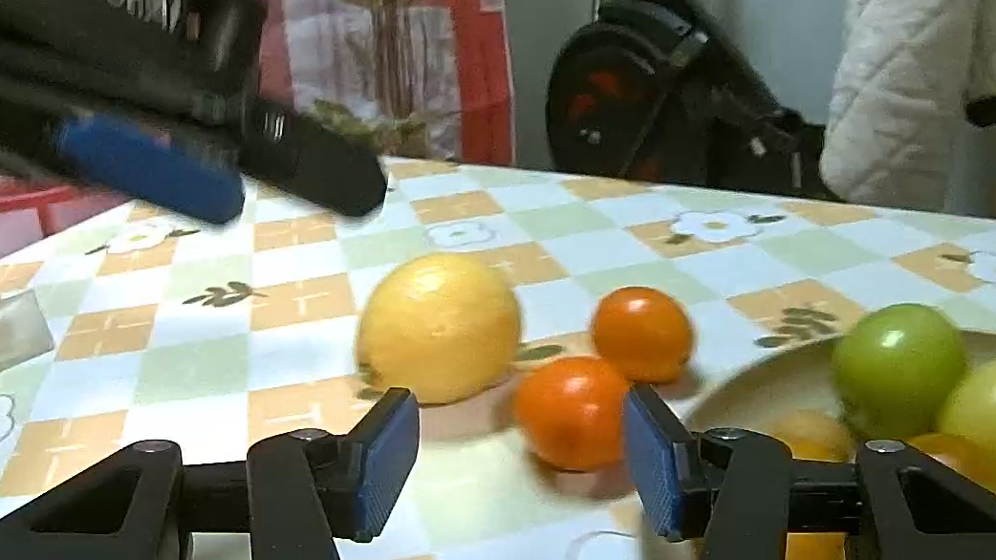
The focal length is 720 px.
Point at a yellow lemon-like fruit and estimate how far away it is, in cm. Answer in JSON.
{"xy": [438, 332], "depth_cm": 24.5}
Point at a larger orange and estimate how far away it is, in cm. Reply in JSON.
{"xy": [565, 400], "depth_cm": 21.9}
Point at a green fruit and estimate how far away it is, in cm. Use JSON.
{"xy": [899, 357], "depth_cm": 19.7}
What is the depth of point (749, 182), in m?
1.213
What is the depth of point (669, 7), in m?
1.239
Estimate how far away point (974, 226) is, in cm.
39.8
